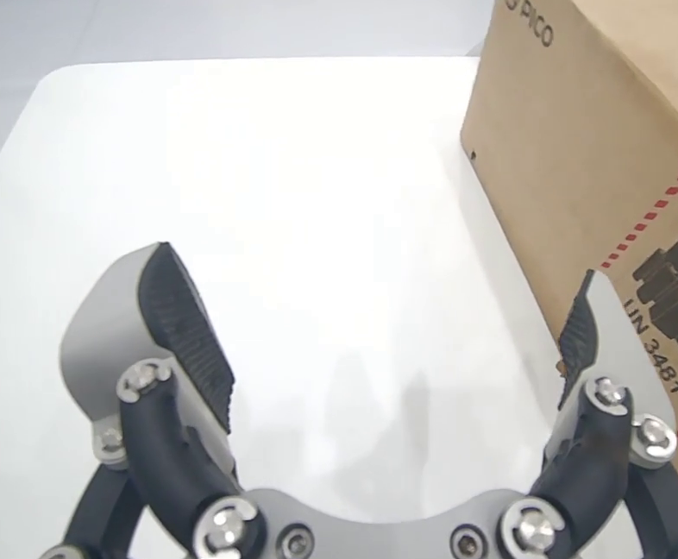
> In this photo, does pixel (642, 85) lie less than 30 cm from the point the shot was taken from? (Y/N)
Y
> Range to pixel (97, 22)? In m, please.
1.574 m
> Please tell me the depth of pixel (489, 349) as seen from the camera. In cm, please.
26.5 cm
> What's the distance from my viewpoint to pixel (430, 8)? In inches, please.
64.5 in
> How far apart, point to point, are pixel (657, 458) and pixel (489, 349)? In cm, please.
19.6 cm
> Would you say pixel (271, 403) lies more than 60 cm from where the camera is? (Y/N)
N
